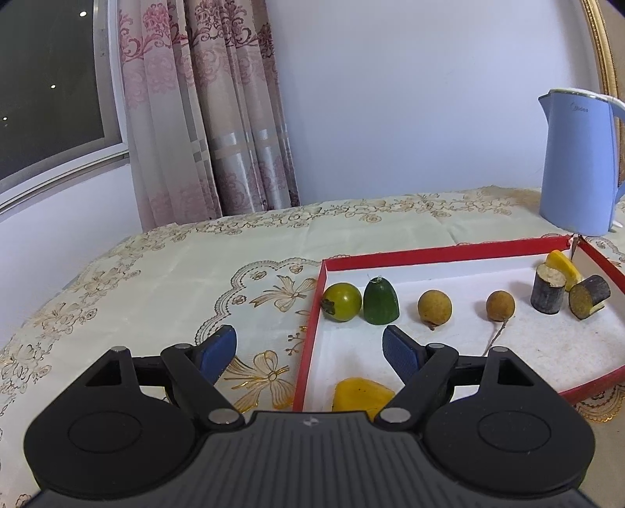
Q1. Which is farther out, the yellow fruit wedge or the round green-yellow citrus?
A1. the round green-yellow citrus

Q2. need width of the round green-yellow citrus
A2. 1.4 in

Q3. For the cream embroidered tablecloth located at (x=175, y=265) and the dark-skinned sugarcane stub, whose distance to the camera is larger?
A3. the cream embroidered tablecloth

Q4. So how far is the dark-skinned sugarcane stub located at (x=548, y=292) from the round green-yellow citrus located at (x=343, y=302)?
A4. 7.6 in

